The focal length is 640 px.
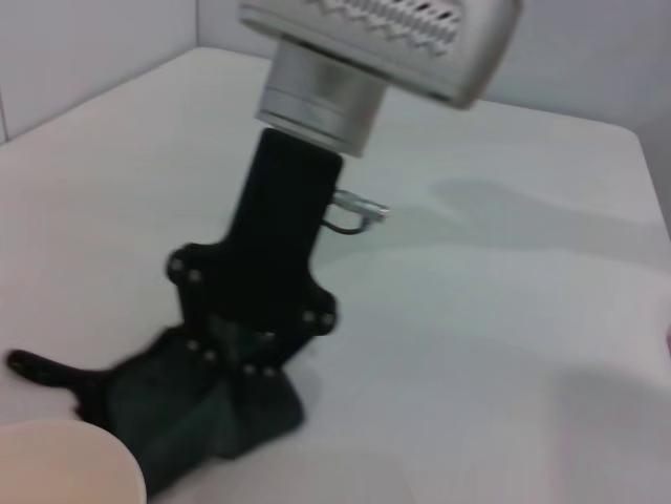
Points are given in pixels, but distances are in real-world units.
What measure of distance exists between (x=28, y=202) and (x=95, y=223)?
62 mm

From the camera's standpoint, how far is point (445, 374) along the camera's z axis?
0.396 metres

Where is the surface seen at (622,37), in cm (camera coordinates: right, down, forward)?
(34.7, -25.7, 76.2)

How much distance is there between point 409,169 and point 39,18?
37.6cm

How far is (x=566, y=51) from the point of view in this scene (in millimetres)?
788

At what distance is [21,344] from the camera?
37.9 centimetres

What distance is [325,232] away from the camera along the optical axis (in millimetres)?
523

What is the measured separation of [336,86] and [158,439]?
0.194 meters

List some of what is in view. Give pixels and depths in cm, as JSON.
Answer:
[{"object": "rag", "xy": [189, 405], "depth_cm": 33.7}]

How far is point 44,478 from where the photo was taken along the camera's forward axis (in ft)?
0.726

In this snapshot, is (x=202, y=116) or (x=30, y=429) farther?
(x=202, y=116)

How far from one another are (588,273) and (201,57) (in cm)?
59.2

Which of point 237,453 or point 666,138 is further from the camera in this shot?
point 666,138

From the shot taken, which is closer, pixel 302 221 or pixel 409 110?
pixel 302 221

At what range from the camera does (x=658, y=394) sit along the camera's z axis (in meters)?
0.401

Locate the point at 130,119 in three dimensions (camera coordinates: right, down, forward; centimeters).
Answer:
(-20.6, -14.1, 67.0)

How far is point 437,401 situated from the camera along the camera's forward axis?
1.231ft

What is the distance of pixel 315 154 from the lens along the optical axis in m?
0.281
